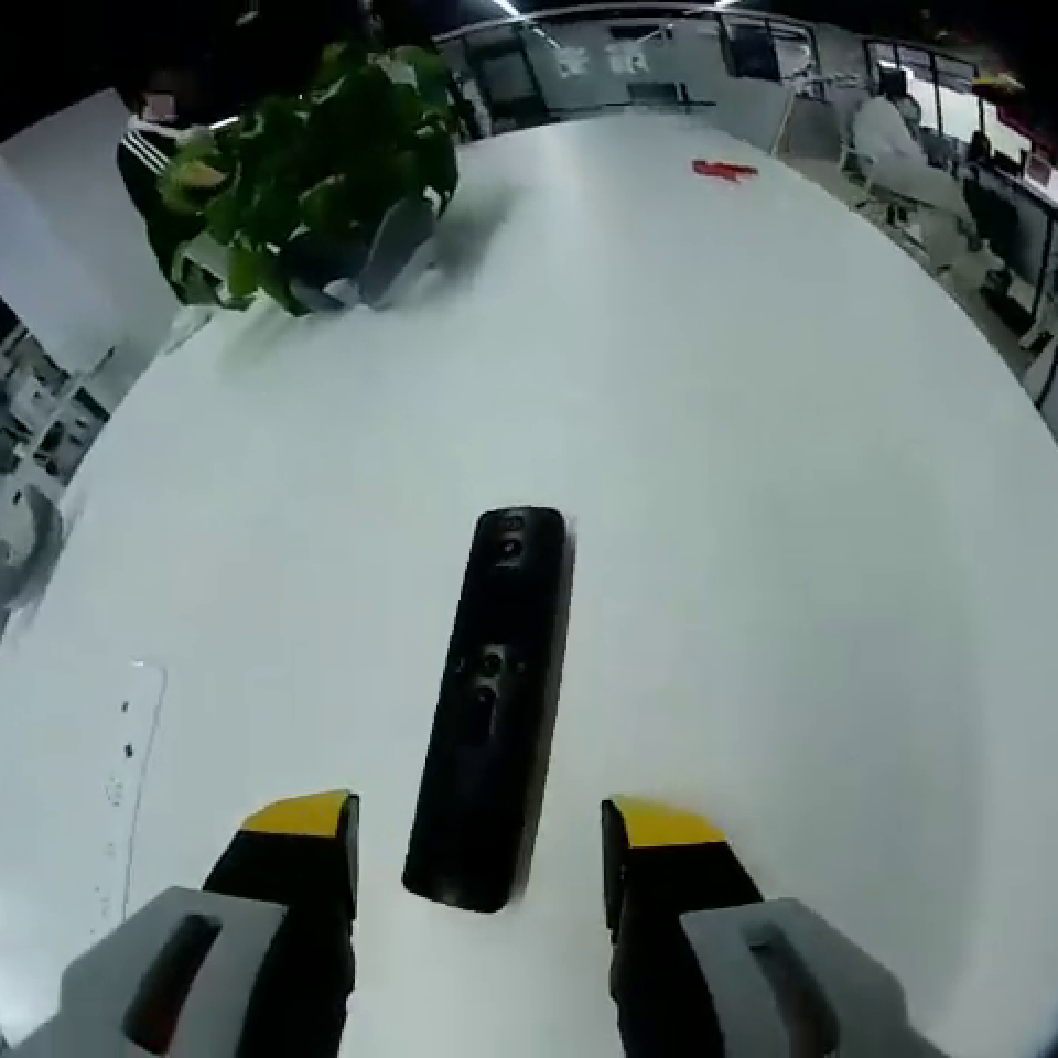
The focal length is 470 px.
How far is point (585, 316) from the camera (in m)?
0.272
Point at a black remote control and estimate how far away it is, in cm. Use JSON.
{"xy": [468, 827], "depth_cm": 13.8}
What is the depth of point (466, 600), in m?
0.182
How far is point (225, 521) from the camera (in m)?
0.288
